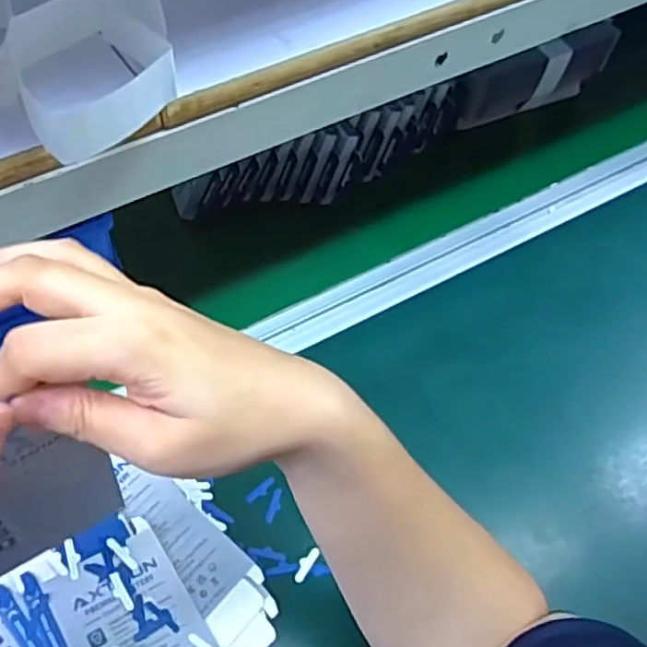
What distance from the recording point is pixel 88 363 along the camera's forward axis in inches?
9.02

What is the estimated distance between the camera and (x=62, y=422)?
9.55 inches

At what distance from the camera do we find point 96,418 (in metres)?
0.241

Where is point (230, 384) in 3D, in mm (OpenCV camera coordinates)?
(-35, 23, 248)

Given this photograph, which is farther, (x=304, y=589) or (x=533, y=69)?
(x=533, y=69)

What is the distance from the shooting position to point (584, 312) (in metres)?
0.606

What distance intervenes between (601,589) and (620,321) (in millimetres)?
229

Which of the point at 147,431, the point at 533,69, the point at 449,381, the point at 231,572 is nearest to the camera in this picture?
the point at 147,431

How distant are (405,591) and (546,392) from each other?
0.893 feet

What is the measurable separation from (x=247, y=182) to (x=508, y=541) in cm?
36.6

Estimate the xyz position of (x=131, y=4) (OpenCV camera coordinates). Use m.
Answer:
(-0.111, -0.180, 0.383)

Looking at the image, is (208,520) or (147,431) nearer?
(147,431)

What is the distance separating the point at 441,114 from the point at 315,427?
482mm

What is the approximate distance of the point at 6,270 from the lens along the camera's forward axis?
23.2cm

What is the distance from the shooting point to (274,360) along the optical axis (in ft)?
0.877

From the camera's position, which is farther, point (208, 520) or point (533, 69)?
point (533, 69)

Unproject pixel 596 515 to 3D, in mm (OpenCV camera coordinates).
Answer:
(186, 135, 502)

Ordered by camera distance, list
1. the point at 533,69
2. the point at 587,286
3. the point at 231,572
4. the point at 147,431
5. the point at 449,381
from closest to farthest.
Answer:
the point at 147,431 → the point at 231,572 → the point at 449,381 → the point at 587,286 → the point at 533,69

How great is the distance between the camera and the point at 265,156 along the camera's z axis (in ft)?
1.991

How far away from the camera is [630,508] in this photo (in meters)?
0.506

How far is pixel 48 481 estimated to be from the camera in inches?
11.95

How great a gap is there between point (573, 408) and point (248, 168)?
33.3 centimetres

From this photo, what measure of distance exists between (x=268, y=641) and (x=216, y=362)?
0.248m
